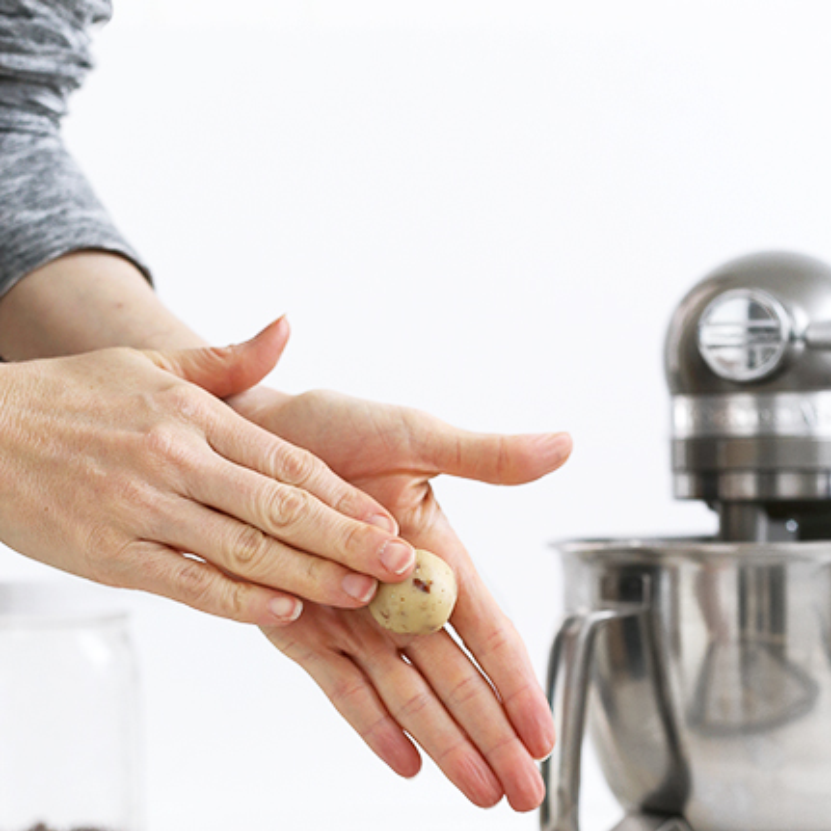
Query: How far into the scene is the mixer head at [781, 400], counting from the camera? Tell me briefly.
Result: Relative to the camera, the mixer head at [781, 400] sits at a depth of 116.6cm.
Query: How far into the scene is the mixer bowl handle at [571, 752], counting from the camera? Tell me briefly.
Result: Relative to the camera, the mixer bowl handle at [571, 752] sits at a depth of 114.5cm.
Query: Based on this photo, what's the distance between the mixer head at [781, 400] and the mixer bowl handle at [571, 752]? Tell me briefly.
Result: The distance from the mixer head at [781, 400] to the mixer bowl handle at [571, 752] is 20.5cm.
